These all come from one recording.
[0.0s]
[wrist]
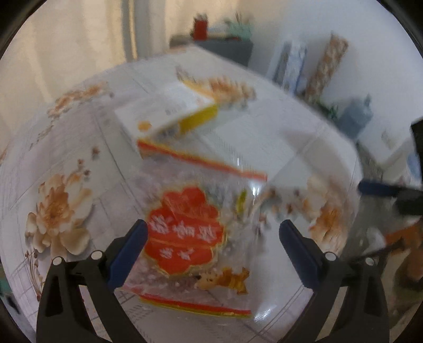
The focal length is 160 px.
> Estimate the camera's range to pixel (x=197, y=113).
17.5 centimeters.
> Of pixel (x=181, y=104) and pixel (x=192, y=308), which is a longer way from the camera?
Pixel (x=181, y=104).
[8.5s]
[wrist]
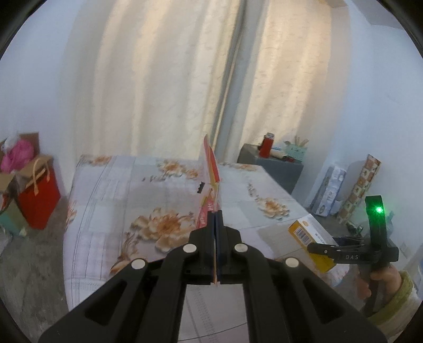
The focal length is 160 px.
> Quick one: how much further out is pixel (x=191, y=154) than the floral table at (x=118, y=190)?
79.9 centimeters.
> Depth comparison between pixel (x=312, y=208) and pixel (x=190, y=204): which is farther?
Pixel (x=312, y=208).
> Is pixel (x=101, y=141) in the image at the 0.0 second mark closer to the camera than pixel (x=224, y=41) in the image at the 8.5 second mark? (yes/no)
Yes.
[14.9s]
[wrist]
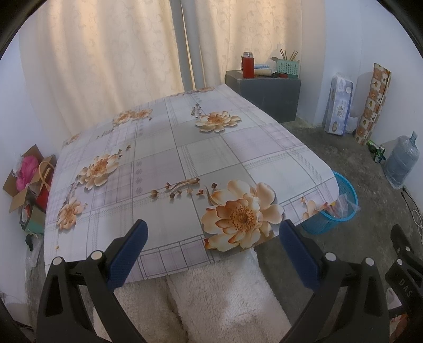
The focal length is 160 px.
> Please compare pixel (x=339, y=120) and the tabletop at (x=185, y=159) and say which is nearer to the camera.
The tabletop at (x=185, y=159).
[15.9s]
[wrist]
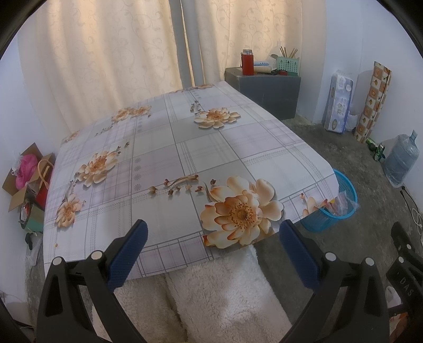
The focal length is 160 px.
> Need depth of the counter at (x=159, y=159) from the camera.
30.2 centimeters.
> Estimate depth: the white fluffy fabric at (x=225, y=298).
15.2 centimeters.
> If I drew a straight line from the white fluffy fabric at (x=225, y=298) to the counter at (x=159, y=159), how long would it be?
26.1 centimeters.
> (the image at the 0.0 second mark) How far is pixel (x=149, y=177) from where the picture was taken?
15.6 centimeters.
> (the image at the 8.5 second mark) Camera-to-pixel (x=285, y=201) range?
50.3 centimeters.
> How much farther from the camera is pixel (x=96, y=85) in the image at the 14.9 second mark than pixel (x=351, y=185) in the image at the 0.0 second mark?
57.6 centimeters.
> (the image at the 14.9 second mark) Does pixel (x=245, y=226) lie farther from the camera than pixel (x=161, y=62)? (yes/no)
No.
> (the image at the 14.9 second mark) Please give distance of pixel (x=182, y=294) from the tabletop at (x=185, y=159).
23.0 centimeters.
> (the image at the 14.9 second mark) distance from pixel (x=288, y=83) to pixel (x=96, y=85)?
134.9 centimeters.
